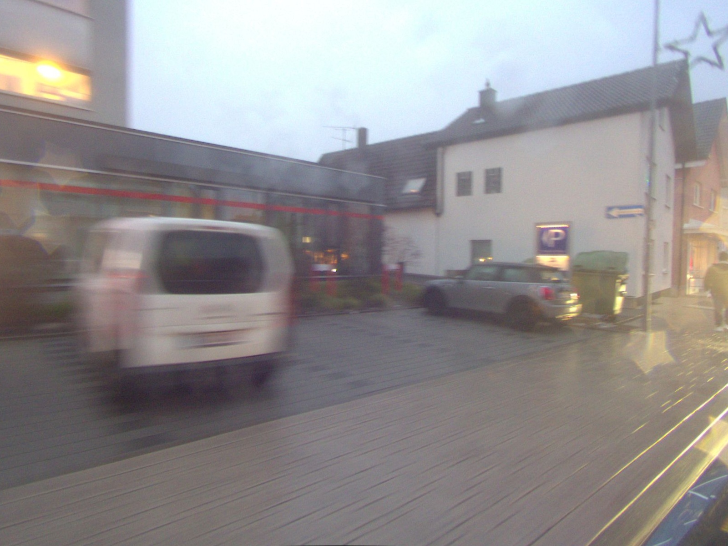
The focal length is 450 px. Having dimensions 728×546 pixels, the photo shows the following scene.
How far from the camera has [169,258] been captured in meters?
3.95

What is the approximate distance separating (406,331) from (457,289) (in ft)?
9.19

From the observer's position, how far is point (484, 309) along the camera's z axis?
10658 mm

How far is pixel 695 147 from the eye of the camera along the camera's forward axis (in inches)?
828

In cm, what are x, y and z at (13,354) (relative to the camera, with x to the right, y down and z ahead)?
(-452, 101, 561)

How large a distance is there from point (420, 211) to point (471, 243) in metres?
2.87

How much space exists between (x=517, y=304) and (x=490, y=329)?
3.27 ft

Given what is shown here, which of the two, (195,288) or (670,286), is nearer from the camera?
(195,288)

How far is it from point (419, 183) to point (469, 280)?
11.2 metres

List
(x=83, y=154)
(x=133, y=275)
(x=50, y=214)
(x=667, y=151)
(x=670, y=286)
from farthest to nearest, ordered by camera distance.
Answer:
(x=670, y=286) > (x=667, y=151) > (x=50, y=214) > (x=83, y=154) > (x=133, y=275)

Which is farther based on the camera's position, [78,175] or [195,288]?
[78,175]

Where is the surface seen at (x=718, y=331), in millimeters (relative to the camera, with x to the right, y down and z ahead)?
(8119, 1283, 10829)

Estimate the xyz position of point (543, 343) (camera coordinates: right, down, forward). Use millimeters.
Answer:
(3211, 1214, 8276)

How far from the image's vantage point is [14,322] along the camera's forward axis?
713 centimetres

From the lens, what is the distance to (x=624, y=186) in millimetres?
15396

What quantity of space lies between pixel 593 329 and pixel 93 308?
10156 millimetres

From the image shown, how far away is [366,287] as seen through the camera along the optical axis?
43.9ft

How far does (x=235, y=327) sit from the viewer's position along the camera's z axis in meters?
4.34

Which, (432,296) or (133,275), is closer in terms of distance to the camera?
(133,275)

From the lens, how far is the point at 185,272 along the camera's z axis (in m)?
4.06

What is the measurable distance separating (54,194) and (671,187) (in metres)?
23.2

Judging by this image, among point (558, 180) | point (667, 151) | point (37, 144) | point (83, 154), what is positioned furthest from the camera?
point (667, 151)

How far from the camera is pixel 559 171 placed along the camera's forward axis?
1670 cm
